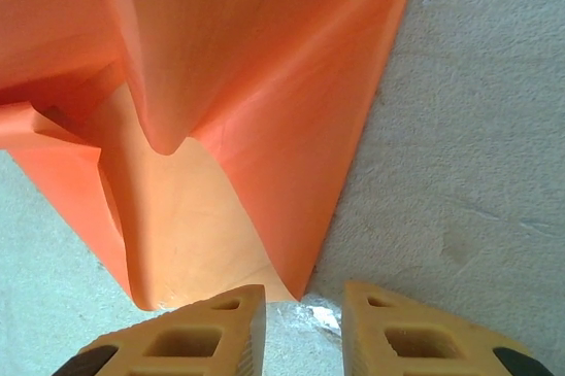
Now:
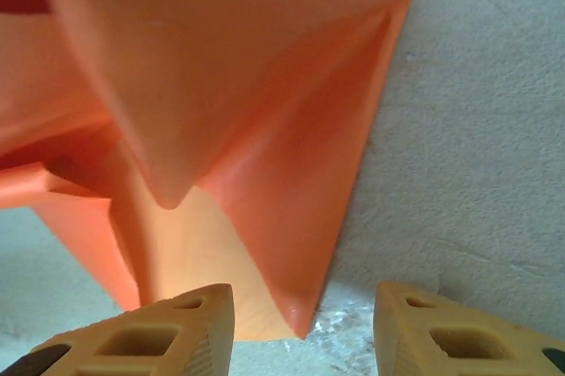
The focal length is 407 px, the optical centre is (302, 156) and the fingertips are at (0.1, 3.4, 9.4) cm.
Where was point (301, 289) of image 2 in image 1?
[298, 250]
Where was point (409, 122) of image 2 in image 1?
[422, 71]
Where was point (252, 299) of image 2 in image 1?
[246, 259]
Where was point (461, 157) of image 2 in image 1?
[474, 108]
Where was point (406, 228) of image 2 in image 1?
[412, 184]
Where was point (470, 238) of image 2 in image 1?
[479, 194]
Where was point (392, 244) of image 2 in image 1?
[396, 201]
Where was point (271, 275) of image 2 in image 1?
[268, 235]
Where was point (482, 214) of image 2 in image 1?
[492, 169]
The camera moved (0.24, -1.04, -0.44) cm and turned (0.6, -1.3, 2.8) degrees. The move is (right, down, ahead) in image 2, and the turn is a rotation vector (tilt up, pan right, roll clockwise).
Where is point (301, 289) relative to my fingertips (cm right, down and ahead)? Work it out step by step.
Match in image 1: (298, 250)
Lens distortion: small
Without the rotation = (298, 250) rotated by (-0.6, 1.3, -2.8) degrees = (312, 254)
Shift in y = 254 - 289 = -35 px
Pixels from centre = 254 - 156 = 98 px
Depth = (focal length * move down - pixels from centre * move ahead) / shift = (407 * (-1.04) - 98 * (-0.44)) / (-35) = (-423.28 - (-43.12)) / (-35) = -380.16 / (-35) = 10.9 cm
Right of the camera = (x - centre x) * depth / focal length = (301 - 302) * 10.9 / 407 = 0.0 cm
Down from the camera = (y - centre y) * depth / focal length = (289 - 156) * 10.9 / 407 = 3.6 cm
From the fingertips = (right, down, depth) - fingertips = (0.0, 3.6, 10.9) - (0.1, 3.4, 9.4) = (-0.1, 0.2, 1.5) cm
Between the fingers? maybe
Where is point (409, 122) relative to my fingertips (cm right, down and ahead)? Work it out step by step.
Match in image 1: (422, 71)
Lens distortion: small
Without the rotation = (422, 71) rotated by (-0.6, 1.3, -2.8) degrees = (428, 69)
Shift in y = 69 - 122 = -53 px
Pixels from centre = 69 - 156 = -87 px
Depth = (focal length * move down - pixels from centre * move ahead) / shift = (407 * (-1.04) - (-87) * (-0.44)) / (-53) = (-423.28 - 38.28) / (-53) = -461.56 / (-53) = 8.7 cm
Right of the camera = (x - centre x) * depth / focal length = (409 - 302) * 8.7 / 407 = 2.3 cm
Down from the camera = (y - centre y) * depth / focal length = (122 - 156) * 8.7 / 407 = -0.7 cm
From the fingertips = (right, down, depth) - fingertips = (2.3, -0.7, 8.7) - (0.1, 3.4, 9.4) = (2.2, -4.1, -0.7) cm
Between the fingers? no
